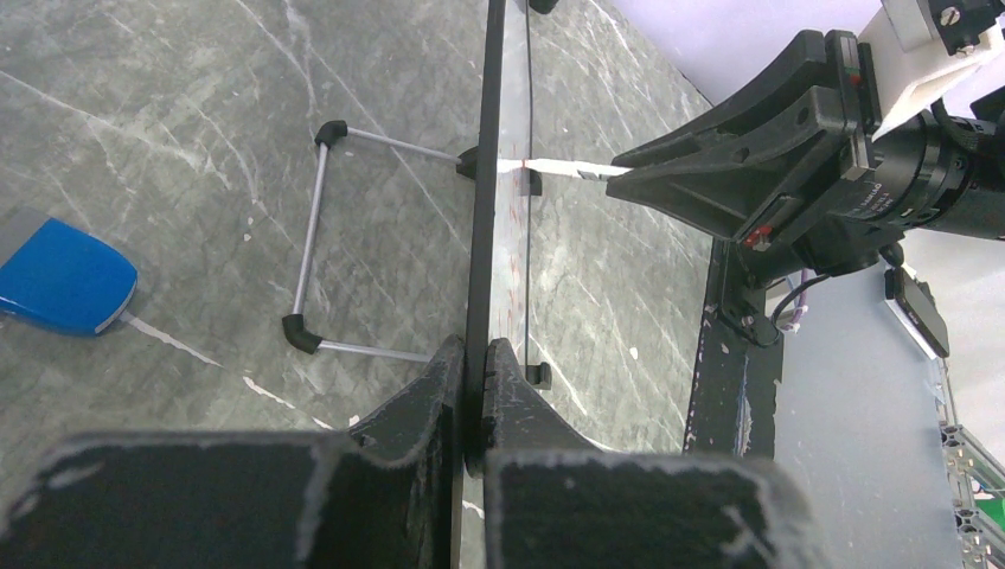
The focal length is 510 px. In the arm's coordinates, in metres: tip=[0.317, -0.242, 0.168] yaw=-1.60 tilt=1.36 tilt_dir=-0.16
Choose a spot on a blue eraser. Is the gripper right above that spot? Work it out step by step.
Blue eraser: pixel (68, 277)
Going straight down, the gripper lands at: (328, 426)
Offset right in the image ≈ -0.126 m
Offset up in the image ≈ 0.047 m
Image right, in the arm's axes = (cos(yaw), sin(yaw)) = (cos(-1.60), sin(-1.60)) = (-0.029, -1.000)
Image up, in the arm's axes = (-sin(yaw), cos(yaw)) = (1.000, -0.029)
Move = offset right * image right + offset up * image up = -0.126 * (-0.029, -1.000) + 0.047 * (1.000, -0.029) = (0.051, 0.125) m
Target = tip + move = (0.317, -0.242) + (0.051, 0.125) = (0.368, -0.117) m
Length of the move = sqrt(0.051^2 + 0.125^2) = 0.135 m
Lined up (within 0.02 m)? 0.135 >= 0.02, so no
